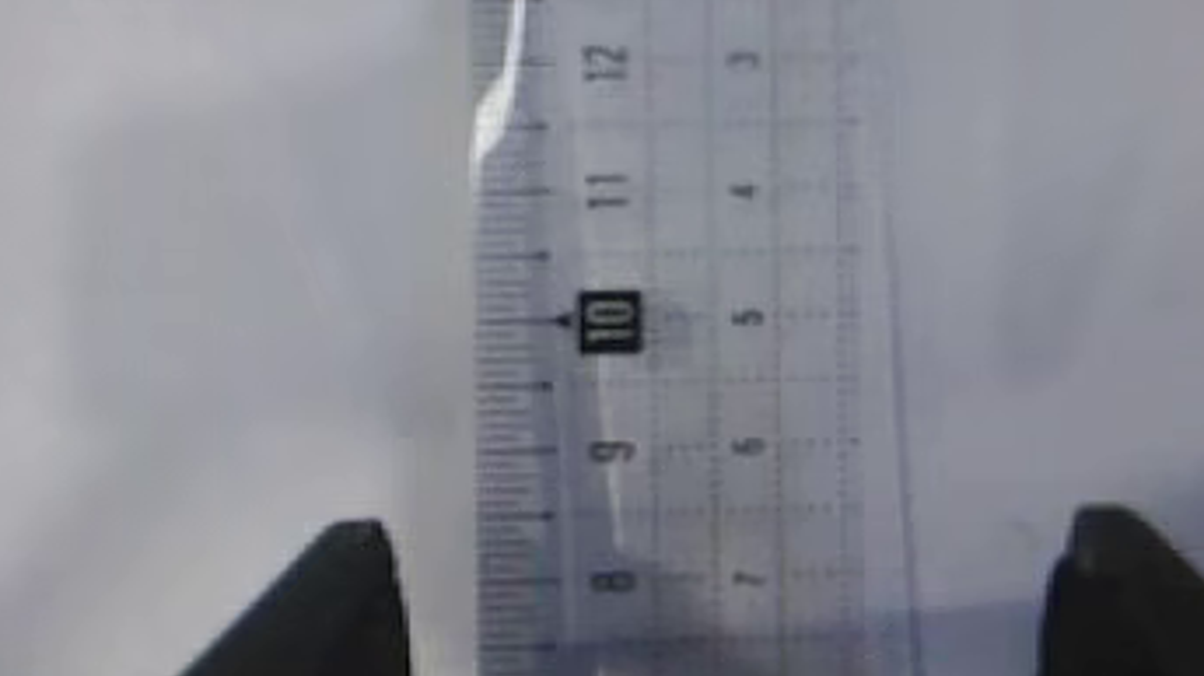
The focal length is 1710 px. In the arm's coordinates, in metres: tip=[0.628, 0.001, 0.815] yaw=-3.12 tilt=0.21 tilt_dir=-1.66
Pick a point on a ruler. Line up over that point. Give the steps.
Ruler: pixel (663, 309)
Going straight down, the gripper lands at: (705, 475)
Offset right in the picture: about -0.004 m
Offset up in the picture: about 0.013 m
Picture right, in the arm's axes = (cos(yaw), sin(yaw)) = (cos(-3.12), sin(-3.12)) = (-1.000, -0.022)
Picture up, in the arm's axes = (-sin(yaw), cos(yaw)) = (0.022, -1.000)
Move = offset right * picture right + offset up * picture up = -0.004 * (-1.000, -0.022) + 0.013 * (0.022, -1.000) = (0.004, -0.013) m
Target = tip + move = (0.628, 0.001) + (0.004, -0.013) = (0.632, -0.012) m
Length of the move = sqrt(0.004^2 + (-0.013)^2) = 0.014 m
Lined up to begin with (within 0.02 m)? 0.014 < 0.02, so yes
